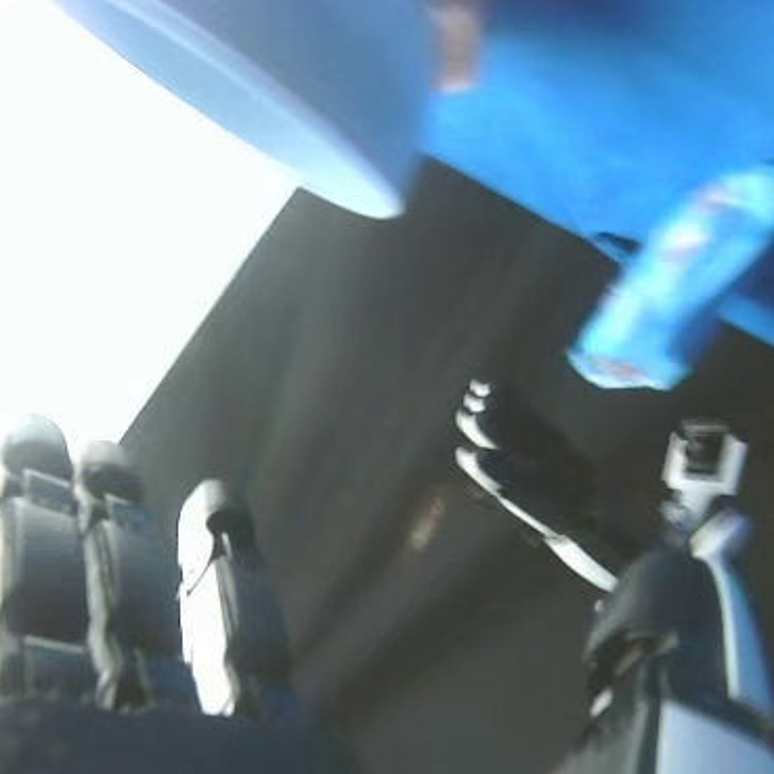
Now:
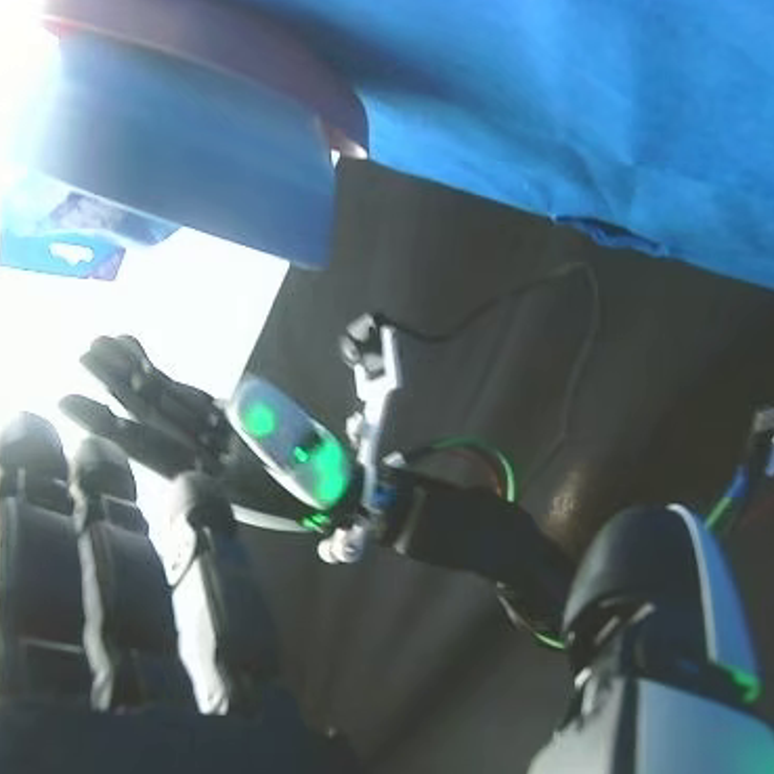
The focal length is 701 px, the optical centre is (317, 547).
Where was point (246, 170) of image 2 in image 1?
[339, 38]
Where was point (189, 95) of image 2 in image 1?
out of view
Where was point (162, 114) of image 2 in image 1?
out of view
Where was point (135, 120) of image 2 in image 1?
out of view
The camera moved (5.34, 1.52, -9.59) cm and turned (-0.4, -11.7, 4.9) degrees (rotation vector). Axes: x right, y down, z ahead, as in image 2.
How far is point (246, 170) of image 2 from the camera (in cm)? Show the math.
Same point in image 1: (339, 38)
Lens distortion: too large to triangulate
Estimated depth ≈ 25.3 cm
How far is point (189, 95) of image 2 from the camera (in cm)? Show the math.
Same point in image 1: out of view, so can't triangulate
Estimated depth ≈ 24.6 cm
